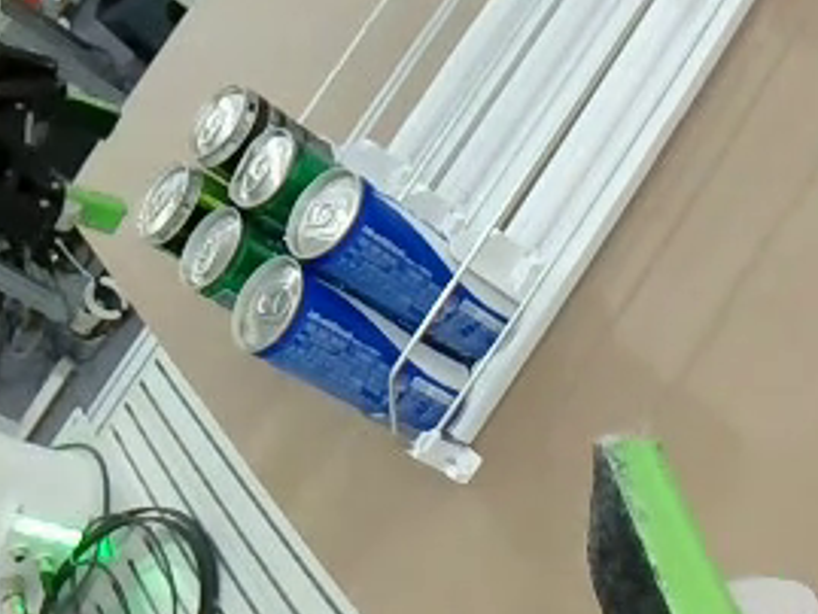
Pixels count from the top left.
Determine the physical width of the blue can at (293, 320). About 48 mm, judging by the image.
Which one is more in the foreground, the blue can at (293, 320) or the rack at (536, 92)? Closer: the blue can
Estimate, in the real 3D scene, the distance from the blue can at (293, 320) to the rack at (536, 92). Just about 252 mm.
